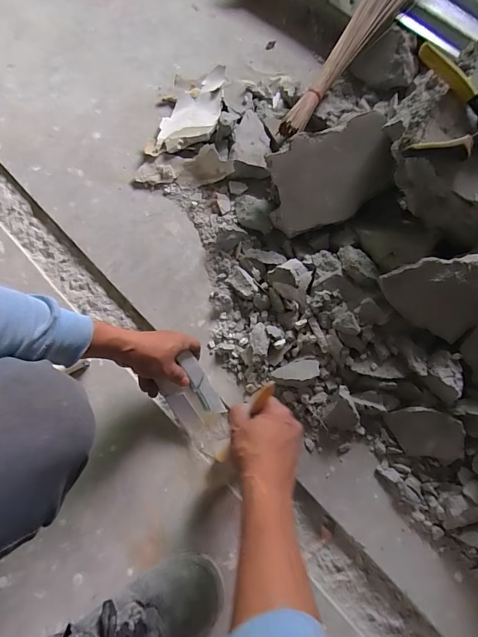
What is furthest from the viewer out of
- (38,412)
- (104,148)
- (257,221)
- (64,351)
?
(104,148)

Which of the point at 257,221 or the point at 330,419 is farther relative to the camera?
the point at 257,221

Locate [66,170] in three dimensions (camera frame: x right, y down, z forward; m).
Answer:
(-0.353, -0.302, 0.775)

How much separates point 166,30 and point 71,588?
115.3cm

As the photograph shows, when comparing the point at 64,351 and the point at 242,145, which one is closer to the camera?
the point at 64,351

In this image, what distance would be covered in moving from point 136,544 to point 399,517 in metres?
0.38

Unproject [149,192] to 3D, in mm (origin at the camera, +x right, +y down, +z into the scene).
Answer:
(-180, -254, 766)

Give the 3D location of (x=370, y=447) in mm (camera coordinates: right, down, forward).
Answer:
(205, 200, 601)

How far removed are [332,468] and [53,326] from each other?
1.463 feet

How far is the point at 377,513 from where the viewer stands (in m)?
0.57

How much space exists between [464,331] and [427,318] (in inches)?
2.17

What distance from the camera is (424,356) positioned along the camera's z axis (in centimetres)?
59.5

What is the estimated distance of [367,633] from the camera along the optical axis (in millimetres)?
536

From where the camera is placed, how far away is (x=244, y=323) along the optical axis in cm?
66.5

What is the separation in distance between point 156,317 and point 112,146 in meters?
0.39

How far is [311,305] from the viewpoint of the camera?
62.2 cm

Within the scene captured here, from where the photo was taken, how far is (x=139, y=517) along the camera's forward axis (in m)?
0.57

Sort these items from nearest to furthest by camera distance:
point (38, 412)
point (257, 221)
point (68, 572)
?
point (38, 412) → point (68, 572) → point (257, 221)

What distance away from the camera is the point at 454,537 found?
21.78 inches

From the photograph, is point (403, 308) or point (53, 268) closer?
point (403, 308)

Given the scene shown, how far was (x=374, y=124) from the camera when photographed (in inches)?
25.08

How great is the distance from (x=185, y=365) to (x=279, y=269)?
22.3cm

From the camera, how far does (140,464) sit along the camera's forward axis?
59.4cm
